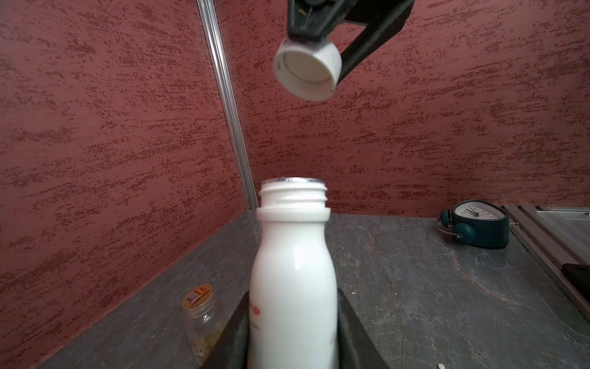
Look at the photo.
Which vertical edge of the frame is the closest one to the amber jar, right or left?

Left

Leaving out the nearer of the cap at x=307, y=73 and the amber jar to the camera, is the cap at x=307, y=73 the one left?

No

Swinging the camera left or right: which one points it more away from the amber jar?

Right

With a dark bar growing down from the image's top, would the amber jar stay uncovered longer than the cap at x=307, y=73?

Yes

